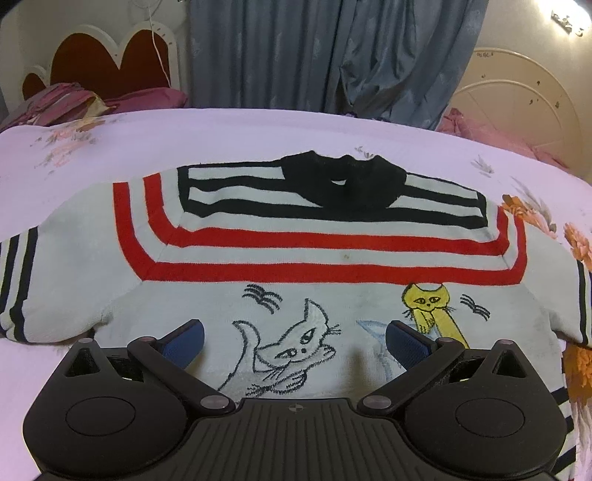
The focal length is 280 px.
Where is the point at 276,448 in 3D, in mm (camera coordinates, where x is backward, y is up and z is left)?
(-46, -39, 4)

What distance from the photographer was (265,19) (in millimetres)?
956

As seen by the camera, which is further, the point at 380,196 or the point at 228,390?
the point at 380,196

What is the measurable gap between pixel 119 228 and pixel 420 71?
1432 millimetres

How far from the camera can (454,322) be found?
198 millimetres

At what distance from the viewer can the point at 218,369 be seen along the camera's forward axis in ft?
0.549

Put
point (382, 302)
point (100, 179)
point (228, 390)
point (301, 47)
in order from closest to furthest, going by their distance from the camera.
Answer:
point (228, 390) < point (382, 302) < point (100, 179) < point (301, 47)

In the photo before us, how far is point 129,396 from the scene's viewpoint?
0.183 ft

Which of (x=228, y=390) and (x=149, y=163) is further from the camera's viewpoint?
(x=149, y=163)

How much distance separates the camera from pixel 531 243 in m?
0.270

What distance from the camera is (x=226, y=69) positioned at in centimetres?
114.3

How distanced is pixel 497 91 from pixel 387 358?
5.932 feet

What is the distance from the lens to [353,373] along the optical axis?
0.172m

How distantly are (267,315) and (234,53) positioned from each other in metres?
1.404

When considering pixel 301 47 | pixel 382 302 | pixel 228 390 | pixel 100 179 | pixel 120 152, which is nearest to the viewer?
pixel 228 390

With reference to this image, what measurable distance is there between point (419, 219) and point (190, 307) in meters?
0.237

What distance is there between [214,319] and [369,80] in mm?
1371

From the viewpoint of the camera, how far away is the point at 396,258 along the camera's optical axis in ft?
0.788

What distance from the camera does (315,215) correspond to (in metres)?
0.267

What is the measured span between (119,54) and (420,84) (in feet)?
5.360

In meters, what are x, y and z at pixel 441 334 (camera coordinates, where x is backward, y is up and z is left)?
(-0.192, -0.062, -0.116)

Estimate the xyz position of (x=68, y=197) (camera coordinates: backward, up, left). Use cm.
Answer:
(-26.0, 7.6, 29.1)

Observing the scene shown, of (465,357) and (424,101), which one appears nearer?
(465,357)
